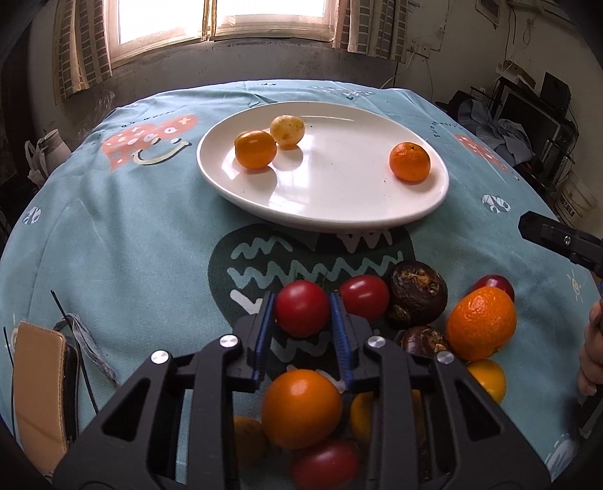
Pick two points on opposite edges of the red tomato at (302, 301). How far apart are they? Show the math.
Actual span ≈ 3.1 cm
Edges: (302, 279), (302, 338)
Span in the image = 338 - 279 = 59 px
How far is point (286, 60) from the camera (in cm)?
81.0
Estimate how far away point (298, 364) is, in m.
0.11
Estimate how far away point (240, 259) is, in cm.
15.1
